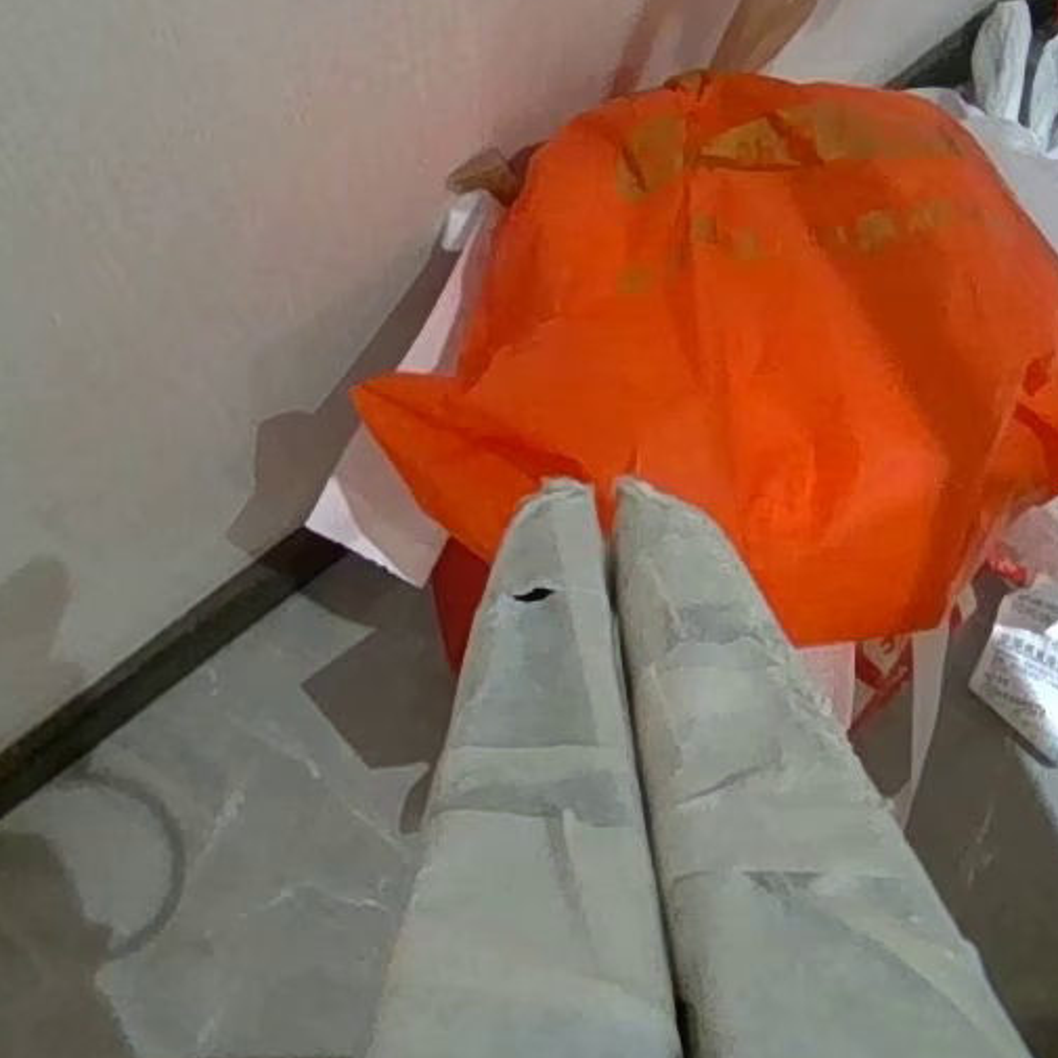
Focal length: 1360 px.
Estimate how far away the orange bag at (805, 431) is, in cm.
44.0
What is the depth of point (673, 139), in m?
0.439
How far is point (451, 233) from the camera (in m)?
0.510
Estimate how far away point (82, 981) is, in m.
0.667
